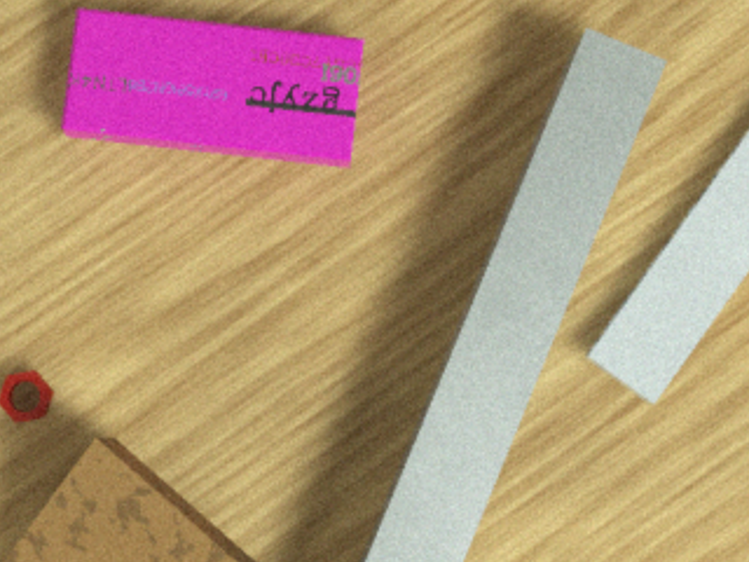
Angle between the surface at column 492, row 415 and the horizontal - 0 degrees
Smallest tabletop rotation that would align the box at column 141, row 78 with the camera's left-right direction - 6 degrees
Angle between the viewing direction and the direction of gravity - 5 degrees
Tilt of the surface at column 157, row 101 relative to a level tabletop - 0 degrees
